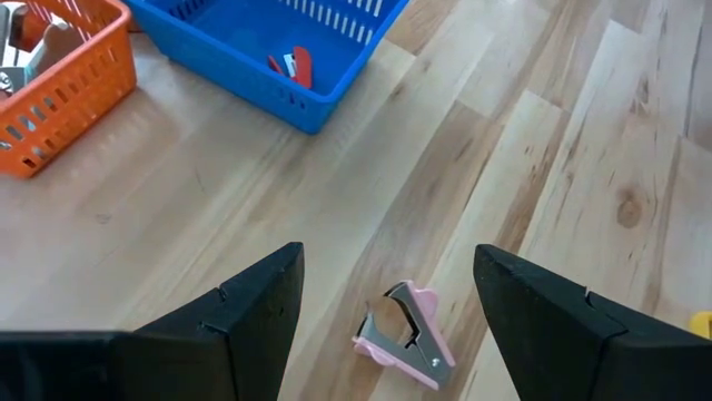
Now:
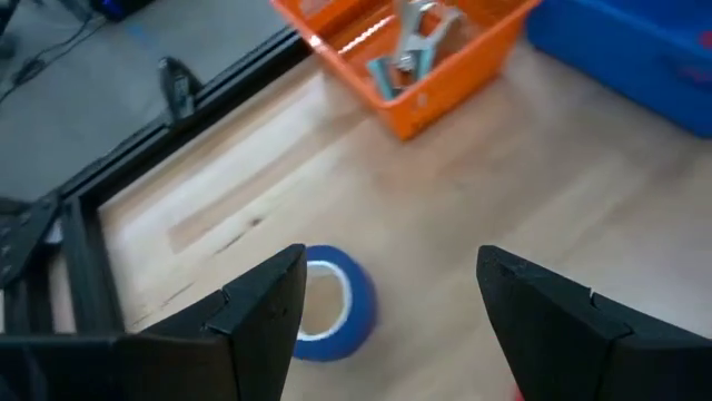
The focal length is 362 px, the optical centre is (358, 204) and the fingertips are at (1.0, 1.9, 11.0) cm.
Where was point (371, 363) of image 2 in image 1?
out of view
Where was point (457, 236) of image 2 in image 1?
[109, 275]
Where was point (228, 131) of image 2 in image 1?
out of view
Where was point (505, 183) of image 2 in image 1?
[153, 206]
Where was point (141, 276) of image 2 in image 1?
out of view
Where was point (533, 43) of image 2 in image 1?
[166, 55]
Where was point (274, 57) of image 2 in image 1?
out of view
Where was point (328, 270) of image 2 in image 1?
out of view
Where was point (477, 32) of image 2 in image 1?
[81, 43]
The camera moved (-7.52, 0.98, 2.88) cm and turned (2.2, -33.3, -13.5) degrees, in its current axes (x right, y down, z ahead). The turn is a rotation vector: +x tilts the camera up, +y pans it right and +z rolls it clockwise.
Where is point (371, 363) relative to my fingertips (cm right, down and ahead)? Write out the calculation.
In image 1: out of view, so can't triangulate
Estimated depth ≈ 20.1 cm
Right of the camera = (x − centre x) × depth / focal length = (371 − 358) × 20.1 / 362 = 0.7 cm
Down from the camera = (y − centre y) × depth / focal length = (363 − 204) × 20.1 / 362 = 8.8 cm
From the fingertips = (right, down, depth) − fingertips = (0.7, 8.8, 20.1) − (1.0, 1.9, 11.0) = (-0.3, 6.9, 9.1) cm
Between the fingers? no
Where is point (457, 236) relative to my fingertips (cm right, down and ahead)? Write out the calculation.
In image 1: (109, 275)
Lens distortion: small
With the camera's turn undone = (109, 275) rotated by (-2.2, 33.3, 13.5) degrees = (339, 248)
Parallax in x = 339 − 457 = -118 px
Pixels from centre = 339 − 358 = -19 px
Depth = (focal length × move right − pixels from centre × move ahead) / parallax = (362 × (-7.52) − (-19) × 2.88) / (-118) = (-2722.24 − (-54.72)) / (-118) = -2667.52 / (-118) = 22.6 cm
Right of the camera = (x − centre x) × depth / focal length = (457 − 358) × 22.6 / 362 = 6.2 cm
Down from the camera = (y − centre y) × depth / focal length = (236 − 204) × 22.6 / 362 = 2.0 cm
From the fingertips = (right, down, depth) − fingertips = (6.2, 2.0, 22.6) − (1.0, 1.9, 11.0) = (5.2, 0.1, 11.6) cm
Between the fingers? no
